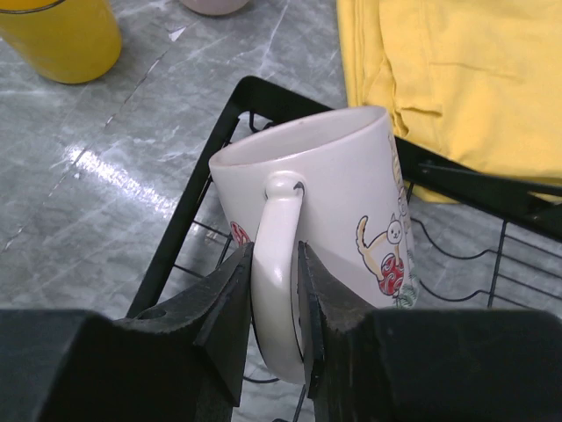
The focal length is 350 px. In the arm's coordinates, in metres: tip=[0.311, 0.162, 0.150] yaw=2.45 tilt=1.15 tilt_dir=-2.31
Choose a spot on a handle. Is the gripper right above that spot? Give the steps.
Handle: at (272, 308)
Spot straight below the gripper: (275, 252)
Error right in the image ≈ -0.001 m
Error up in the image ≈ -0.023 m
Image right, in the arm's axes = (cos(yaw), sin(yaw)) = (cos(2.45), sin(2.45)) = (-0.770, 0.638)
Image up, in the arm's axes = (-sin(yaw), cos(yaw)) = (-0.638, -0.770)
Move = error right · image right + error up · image up = -0.001 · (-0.770, 0.638) + (-0.023) · (-0.638, -0.770) = (0.015, 0.017) m
Goal = tip + move = (0.311, 0.162) + (0.015, 0.017) = (0.326, 0.179) m
Distance to move = √(0.015² + 0.017²) = 0.023 m
Lined up (within 0.02 m)? 0.023 ≥ 0.02, so no
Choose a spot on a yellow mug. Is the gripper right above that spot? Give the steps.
Yellow mug: at (68, 39)
Spot straight below the gripper: (275, 252)
Error right in the image ≈ -0.152 m
Error up in the image ≈ 0.169 m
Image right, in the arm's axes = (cos(yaw), sin(yaw)) = (cos(2.45), sin(2.45)) = (-0.770, 0.638)
Image up, in the arm's axes = (-sin(yaw), cos(yaw)) = (-0.638, -0.770)
Move = error right · image right + error up · image up = -0.152 · (-0.770, 0.638) + 0.169 · (-0.638, -0.770) = (0.009, -0.227) m
Goal = tip + move = (0.311, 0.162) + (0.009, -0.227) = (0.320, -0.065) m
Distance to move = √(0.009² + (-0.227)²) = 0.227 m
Lined up (within 0.02 m)? 0.227 ≥ 0.02, so no
